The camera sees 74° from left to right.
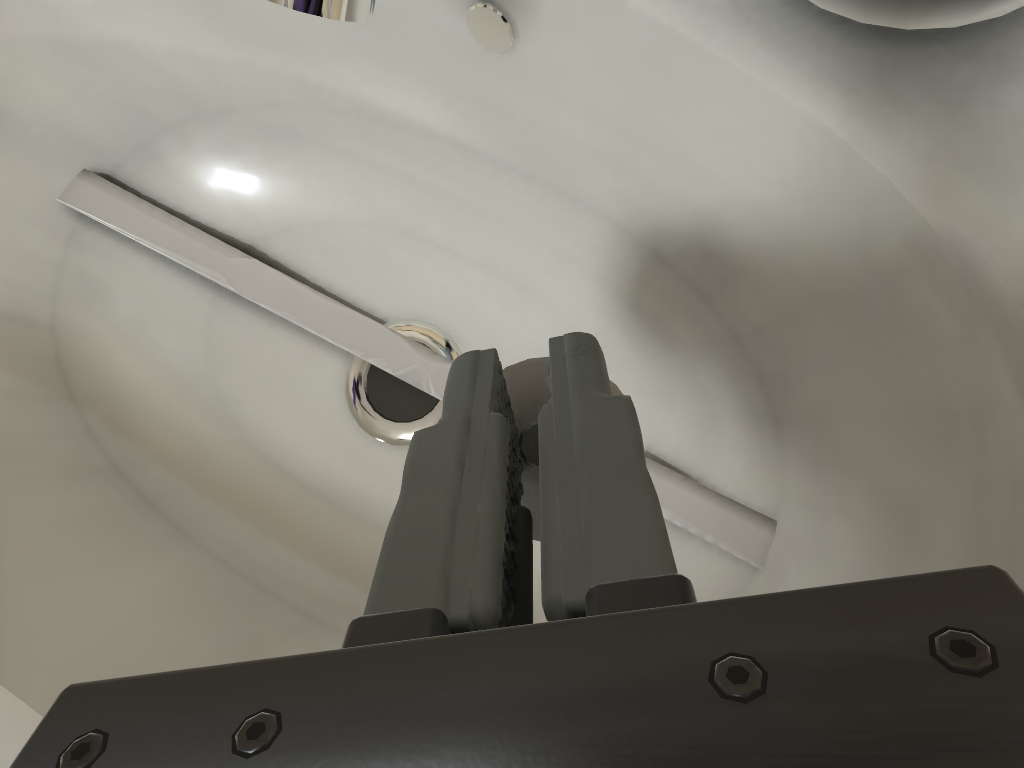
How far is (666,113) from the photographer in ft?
0.696

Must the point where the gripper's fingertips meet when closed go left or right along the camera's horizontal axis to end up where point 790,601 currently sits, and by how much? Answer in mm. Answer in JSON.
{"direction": "right", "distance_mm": 20}

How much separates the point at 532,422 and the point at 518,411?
11mm

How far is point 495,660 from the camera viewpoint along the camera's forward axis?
0.209 ft

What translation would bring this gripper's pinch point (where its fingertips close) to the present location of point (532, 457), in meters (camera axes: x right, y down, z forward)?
(-0.001, 0.014, -0.002)

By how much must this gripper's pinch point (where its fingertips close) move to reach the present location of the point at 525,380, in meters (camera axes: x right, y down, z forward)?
(-0.002, -0.004, 0.011)

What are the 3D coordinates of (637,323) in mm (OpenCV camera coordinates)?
(51, -25, 276)

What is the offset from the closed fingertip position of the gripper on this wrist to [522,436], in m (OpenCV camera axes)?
(-0.003, 0.009, 0.000)

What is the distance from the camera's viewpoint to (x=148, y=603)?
0.781 feet

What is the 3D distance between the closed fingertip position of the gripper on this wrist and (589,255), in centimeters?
13.9

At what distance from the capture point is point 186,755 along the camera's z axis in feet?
0.203

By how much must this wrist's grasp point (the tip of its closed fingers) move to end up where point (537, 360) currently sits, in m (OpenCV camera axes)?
(0.001, -0.008, 0.012)

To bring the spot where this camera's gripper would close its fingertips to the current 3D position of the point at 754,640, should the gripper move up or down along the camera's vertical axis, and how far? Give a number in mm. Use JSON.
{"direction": "down", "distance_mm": 20}

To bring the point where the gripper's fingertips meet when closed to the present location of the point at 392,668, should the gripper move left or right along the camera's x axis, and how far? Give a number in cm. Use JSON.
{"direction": "left", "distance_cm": 1.7}

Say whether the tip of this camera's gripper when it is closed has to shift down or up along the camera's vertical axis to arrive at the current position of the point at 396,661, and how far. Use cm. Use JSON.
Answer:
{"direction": "down", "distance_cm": 2.4}

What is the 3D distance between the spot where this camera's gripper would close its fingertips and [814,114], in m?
0.107

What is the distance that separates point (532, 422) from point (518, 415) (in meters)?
0.011

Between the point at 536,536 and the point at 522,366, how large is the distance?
0.041m

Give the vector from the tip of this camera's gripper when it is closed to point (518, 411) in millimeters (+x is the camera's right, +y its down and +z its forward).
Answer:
(-4, 4, 11)

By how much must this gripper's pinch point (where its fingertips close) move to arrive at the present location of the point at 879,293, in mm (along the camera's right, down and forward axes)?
(100, -28, 40)
